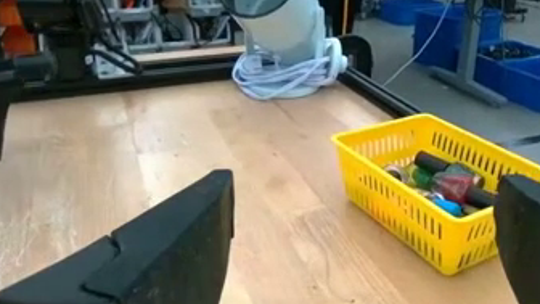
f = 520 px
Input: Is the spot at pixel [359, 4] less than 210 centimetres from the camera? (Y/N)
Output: N.
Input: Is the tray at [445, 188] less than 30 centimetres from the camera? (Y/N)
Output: N.
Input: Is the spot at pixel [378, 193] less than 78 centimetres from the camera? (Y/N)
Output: Y.
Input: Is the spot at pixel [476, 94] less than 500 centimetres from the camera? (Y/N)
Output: Y.
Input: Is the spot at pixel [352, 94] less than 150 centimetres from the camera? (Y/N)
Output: Y.
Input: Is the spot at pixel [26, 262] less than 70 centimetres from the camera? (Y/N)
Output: Y.
